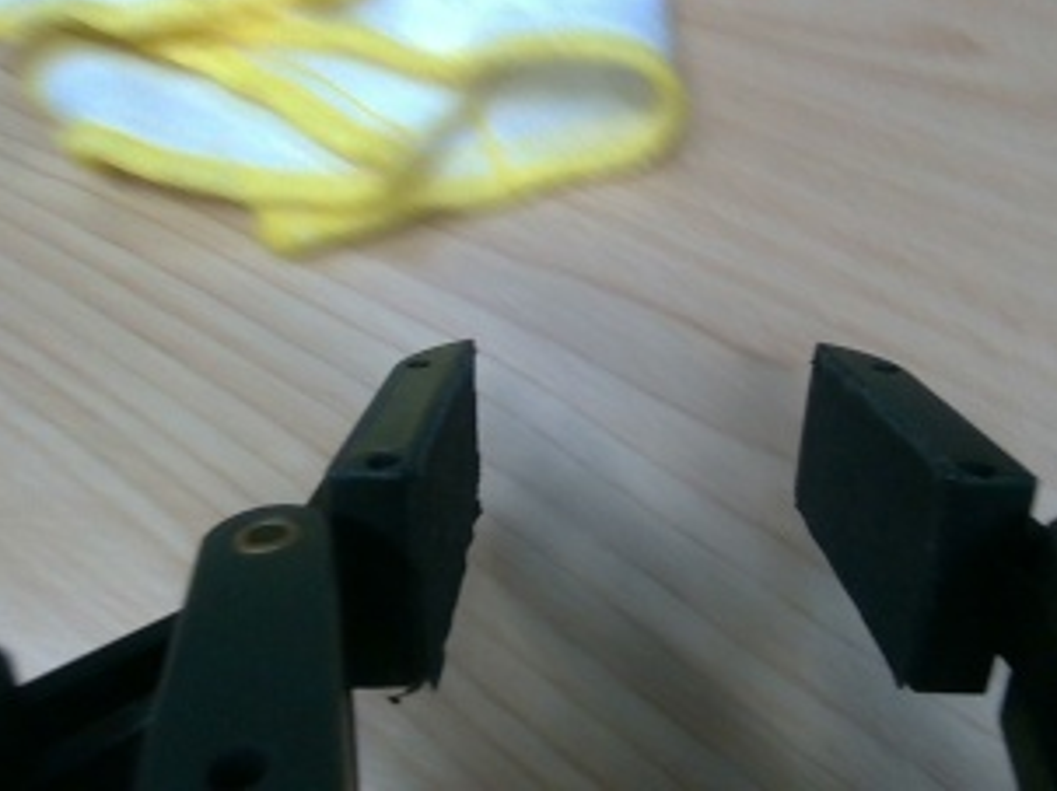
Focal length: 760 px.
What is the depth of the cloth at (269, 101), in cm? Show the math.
Real span ≈ 12.9 cm
Opposite edges: (40, 101), (684, 101)
Apparent span = 684 − 40 = 644 px
Depth = focal length × real span / apparent span = 760 × 12.9 / 644 = 15.2 cm
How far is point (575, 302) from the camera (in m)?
0.14
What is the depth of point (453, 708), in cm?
10.3
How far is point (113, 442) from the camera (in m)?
0.12
